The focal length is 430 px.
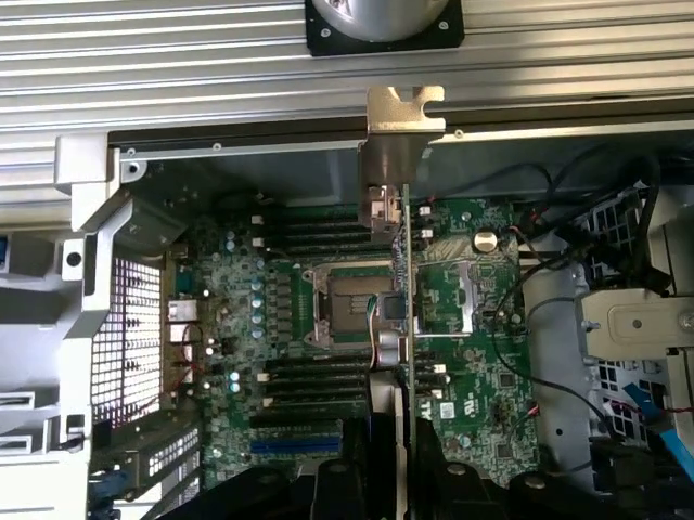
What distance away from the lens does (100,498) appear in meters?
0.243

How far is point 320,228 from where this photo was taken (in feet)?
1.265

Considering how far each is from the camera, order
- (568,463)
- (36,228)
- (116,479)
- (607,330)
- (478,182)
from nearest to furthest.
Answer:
(116,479) < (607,330) < (478,182) < (568,463) < (36,228)

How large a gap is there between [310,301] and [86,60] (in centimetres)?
35.1

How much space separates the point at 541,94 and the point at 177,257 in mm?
381

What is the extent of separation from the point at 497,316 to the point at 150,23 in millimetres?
460

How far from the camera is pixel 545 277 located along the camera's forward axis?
0.389 metres

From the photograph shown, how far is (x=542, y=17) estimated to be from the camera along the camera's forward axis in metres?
0.432

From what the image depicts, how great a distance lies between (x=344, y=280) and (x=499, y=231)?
146 millimetres

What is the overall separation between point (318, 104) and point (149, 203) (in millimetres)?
216

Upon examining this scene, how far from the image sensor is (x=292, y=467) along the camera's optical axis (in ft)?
1.178

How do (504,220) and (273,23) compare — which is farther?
(273,23)

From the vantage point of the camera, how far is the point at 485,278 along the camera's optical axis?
37.8cm

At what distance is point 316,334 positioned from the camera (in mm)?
371

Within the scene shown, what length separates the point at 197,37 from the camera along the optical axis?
1.453ft

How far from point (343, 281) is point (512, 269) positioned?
151mm

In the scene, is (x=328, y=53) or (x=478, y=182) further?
(x=328, y=53)

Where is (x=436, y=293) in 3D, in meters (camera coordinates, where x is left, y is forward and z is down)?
(-0.080, 0.377, 0.025)

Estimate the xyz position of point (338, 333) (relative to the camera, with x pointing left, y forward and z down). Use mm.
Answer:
(6, 372, 59)

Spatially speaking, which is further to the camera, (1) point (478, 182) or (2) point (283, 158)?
(1) point (478, 182)

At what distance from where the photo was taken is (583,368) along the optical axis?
0.379 metres

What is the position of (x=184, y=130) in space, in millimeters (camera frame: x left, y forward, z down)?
(92, 243, -77)

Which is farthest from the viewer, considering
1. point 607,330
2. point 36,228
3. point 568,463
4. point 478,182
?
point 36,228
